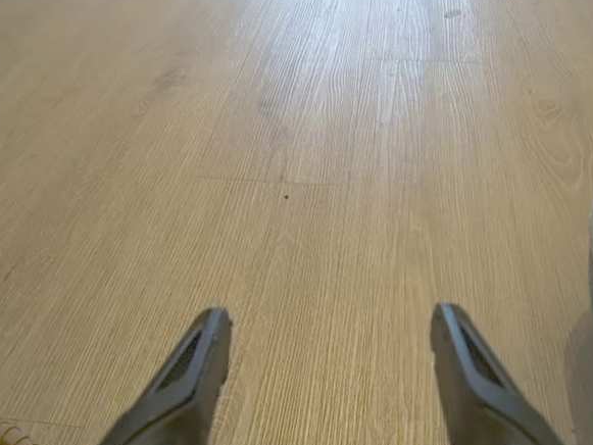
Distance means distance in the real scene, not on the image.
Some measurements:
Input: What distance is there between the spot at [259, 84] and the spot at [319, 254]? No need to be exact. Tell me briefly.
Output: Just about 14 in.
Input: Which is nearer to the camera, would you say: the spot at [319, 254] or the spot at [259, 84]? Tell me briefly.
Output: Closer: the spot at [319, 254]
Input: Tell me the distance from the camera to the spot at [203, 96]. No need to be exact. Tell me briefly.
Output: Looks like 30 in.
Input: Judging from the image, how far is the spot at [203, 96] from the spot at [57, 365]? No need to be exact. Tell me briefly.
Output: Best guess: 17 in.
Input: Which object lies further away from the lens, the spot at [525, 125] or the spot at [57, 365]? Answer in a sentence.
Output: The spot at [525, 125] is deeper.
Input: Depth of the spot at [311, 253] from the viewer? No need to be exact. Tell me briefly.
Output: Maybe 20 in.
